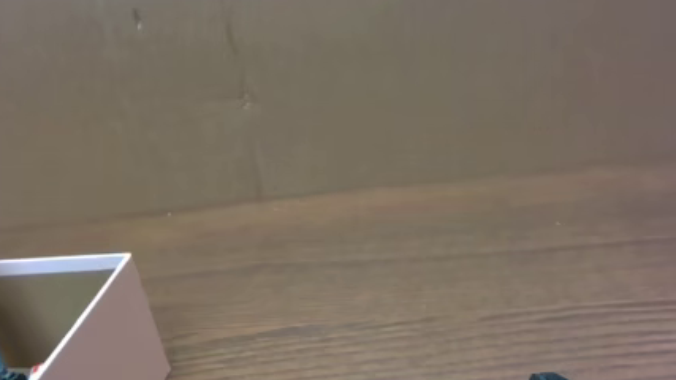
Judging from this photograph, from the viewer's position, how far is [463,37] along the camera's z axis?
0.56 m

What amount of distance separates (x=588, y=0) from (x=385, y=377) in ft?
1.42

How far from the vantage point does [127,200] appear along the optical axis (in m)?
0.63

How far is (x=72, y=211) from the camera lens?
0.64 metres

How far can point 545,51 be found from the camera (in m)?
0.57

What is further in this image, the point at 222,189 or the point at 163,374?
the point at 222,189

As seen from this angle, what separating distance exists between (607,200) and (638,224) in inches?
2.02

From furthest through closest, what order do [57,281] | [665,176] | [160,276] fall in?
[665,176] → [160,276] → [57,281]

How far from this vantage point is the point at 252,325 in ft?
1.35

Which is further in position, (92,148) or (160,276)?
(92,148)

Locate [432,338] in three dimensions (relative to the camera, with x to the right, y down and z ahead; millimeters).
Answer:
(68, 108, 382)

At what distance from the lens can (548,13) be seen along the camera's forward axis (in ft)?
1.83

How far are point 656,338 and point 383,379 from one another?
18.3 centimetres

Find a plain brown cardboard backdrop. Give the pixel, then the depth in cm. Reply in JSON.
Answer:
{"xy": [401, 59], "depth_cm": 57.1}

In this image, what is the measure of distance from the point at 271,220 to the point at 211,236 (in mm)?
71

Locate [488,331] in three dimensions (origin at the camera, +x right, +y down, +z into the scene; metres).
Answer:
(0.107, 0.103, 0.385)

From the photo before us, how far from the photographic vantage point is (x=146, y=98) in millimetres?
580

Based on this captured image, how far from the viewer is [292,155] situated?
614mm
